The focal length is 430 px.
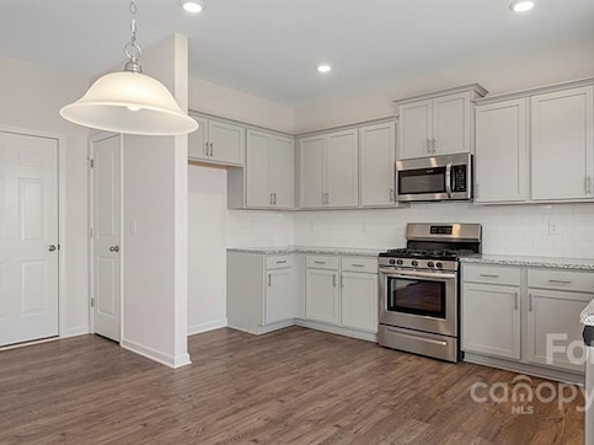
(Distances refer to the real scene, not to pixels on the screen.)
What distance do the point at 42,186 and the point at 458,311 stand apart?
4.18 metres

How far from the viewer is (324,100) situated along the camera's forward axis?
217 inches

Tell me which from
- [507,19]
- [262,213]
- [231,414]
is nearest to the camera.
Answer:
[231,414]

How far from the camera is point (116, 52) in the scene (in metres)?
4.00

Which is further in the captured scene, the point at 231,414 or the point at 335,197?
the point at 335,197

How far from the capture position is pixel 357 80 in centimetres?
478

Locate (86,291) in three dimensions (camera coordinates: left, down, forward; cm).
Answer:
(227, 75, 475)

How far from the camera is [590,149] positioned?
10.9 feet

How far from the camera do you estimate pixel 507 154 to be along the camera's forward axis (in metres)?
3.73

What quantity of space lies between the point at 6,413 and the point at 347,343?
282 centimetres

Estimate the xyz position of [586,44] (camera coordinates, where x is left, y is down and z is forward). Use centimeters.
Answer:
(-244, -150, 359)

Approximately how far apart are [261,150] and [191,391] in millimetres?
2854

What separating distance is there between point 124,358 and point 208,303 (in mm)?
1248

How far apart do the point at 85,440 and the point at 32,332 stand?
2.45m

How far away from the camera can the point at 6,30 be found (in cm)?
357

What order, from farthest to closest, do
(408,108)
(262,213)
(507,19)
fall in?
(262,213)
(408,108)
(507,19)

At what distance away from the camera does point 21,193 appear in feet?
14.1

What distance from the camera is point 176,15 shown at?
3.25 metres

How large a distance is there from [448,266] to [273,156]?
2.48 m

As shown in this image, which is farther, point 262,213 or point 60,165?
point 262,213

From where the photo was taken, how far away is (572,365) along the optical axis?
3.15m

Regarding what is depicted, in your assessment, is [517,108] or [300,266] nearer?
[517,108]

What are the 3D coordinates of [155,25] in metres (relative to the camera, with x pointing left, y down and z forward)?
(1.10, -1.55, 3.42)
